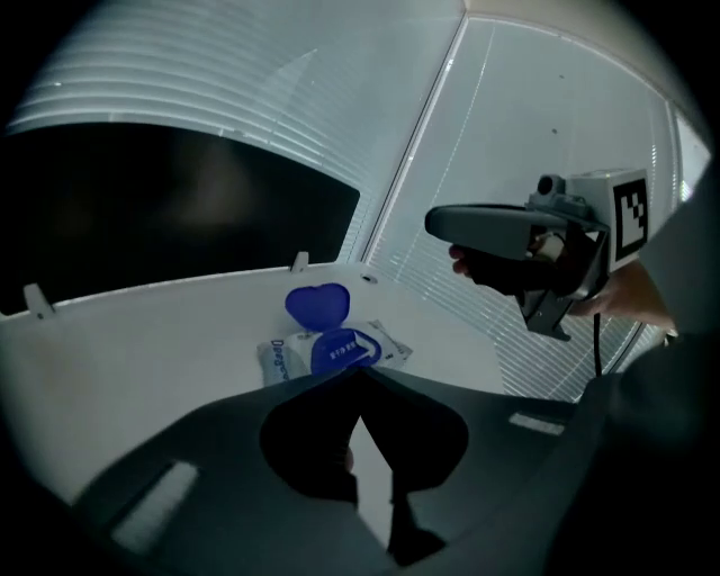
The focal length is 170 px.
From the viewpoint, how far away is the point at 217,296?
25.5 centimetres

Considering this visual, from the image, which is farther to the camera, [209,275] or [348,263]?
[348,263]

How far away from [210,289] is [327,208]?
320 mm

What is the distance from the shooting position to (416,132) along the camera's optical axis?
0.491 meters

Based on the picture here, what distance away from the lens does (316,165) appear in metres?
0.334

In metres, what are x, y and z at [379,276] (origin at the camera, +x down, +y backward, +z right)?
(-0.036, -0.657, 0.070)

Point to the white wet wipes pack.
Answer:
(338,351)

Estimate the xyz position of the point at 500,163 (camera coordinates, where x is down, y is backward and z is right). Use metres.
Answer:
(-0.405, -0.396, 0.460)

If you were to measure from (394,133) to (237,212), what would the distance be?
0.525m

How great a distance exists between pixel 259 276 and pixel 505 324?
0.770 metres

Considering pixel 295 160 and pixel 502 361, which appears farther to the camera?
pixel 502 361

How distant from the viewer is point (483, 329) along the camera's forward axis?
525mm

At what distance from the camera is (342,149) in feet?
1.169

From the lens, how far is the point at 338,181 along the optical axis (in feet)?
1.267

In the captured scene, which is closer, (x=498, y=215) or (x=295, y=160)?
(x=498, y=215)

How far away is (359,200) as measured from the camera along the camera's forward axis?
0.507 metres

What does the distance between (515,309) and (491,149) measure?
0.560 m

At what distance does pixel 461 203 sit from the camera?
0.501m
